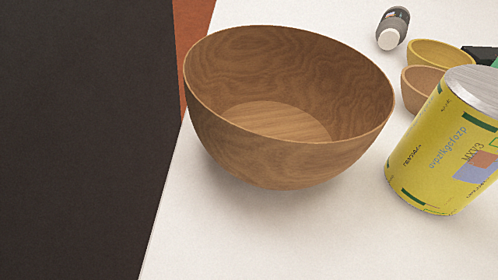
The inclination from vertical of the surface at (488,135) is 0°.
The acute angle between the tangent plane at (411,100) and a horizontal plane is 59°.
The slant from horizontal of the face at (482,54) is 1°.
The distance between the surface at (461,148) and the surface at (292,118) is 15.9 centimetres.
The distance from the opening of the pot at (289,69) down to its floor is 8.1 centimetres.
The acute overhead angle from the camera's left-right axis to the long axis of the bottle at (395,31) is 63°.
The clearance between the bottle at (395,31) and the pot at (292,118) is 20.6 centimetres.
